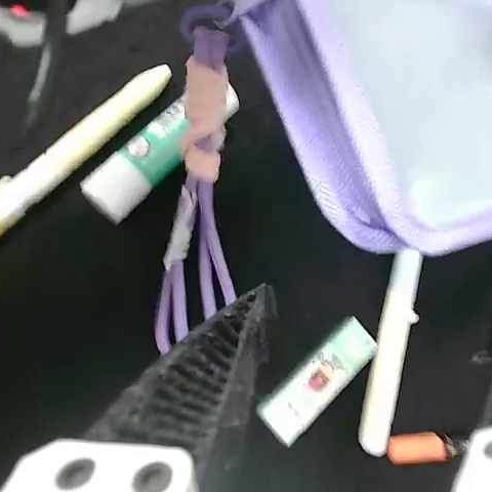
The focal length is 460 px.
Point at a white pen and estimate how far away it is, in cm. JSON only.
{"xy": [16, 194], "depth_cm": 18.9}
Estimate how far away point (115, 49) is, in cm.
23.1
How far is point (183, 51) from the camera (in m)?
0.24
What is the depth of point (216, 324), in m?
0.11
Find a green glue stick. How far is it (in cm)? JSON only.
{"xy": [126, 178], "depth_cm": 19.8}
